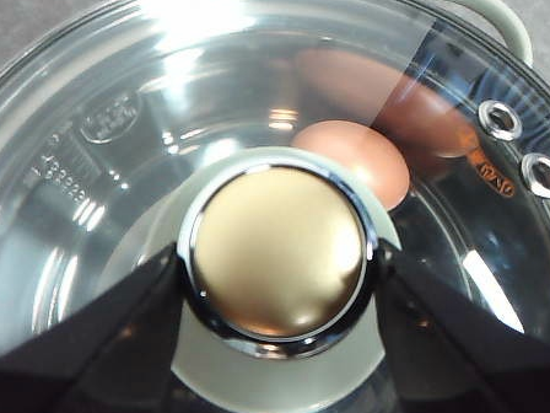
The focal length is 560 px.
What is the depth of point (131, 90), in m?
0.22
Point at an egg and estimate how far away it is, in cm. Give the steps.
Location: (351, 145)
Endpoints: (313, 124), (408, 187)
Size in the image = √((408 - 313)² + (187 - 124)²) = 114 px
Actual size ≈ 5.1 cm
Distance = focal length × actual size / size in the image = 560 × 5.1 / 114 = 25.1 cm
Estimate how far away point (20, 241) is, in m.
0.20
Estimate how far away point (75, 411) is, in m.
0.07
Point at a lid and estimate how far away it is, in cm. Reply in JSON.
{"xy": [36, 204], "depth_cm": 20.9}
